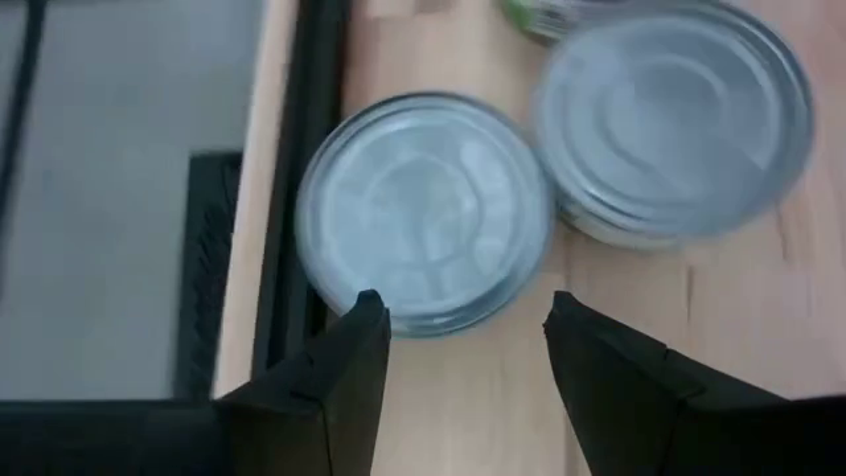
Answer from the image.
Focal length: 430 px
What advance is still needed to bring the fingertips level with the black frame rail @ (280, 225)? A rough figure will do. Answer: ~7 centimeters.
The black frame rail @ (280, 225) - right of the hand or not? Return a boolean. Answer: False
